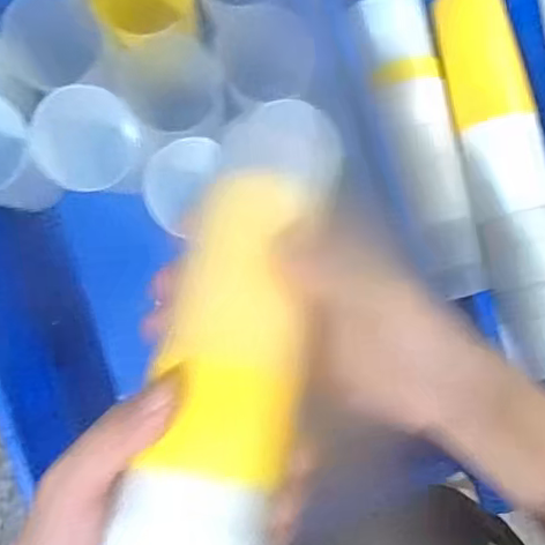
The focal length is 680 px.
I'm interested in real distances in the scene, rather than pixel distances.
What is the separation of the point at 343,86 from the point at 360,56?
0.03 m

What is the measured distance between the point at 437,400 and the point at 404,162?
0.788 ft

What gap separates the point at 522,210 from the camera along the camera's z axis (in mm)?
495

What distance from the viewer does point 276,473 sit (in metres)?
0.27

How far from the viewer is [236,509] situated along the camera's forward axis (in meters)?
0.26

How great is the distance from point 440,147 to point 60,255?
29.3cm

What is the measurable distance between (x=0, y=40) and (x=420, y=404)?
1.141ft

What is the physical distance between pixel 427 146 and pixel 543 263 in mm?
123

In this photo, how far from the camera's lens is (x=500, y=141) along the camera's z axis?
503 mm

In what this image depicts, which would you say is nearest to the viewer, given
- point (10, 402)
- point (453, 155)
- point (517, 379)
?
point (517, 379)

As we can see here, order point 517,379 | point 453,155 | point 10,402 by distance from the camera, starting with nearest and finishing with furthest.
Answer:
point 517,379 < point 10,402 < point 453,155

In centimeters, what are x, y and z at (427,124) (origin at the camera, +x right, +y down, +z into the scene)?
(11.6, -11.0, 50.6)

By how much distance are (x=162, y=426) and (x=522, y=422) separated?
0.17 metres

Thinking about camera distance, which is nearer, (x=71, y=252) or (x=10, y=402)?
(x=10, y=402)

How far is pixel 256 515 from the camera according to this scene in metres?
0.27

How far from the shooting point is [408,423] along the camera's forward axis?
0.31 metres

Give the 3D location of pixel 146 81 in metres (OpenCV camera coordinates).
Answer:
(-0.078, -0.122, 0.471)

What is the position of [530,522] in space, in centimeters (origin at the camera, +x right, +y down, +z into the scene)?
(13.4, 13.0, 33.2)

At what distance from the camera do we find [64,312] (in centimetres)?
53.0

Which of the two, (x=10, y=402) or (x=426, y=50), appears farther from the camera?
(x=426, y=50)

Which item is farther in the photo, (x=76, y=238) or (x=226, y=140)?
(x=76, y=238)

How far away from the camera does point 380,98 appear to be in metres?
0.50

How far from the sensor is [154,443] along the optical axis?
252 mm
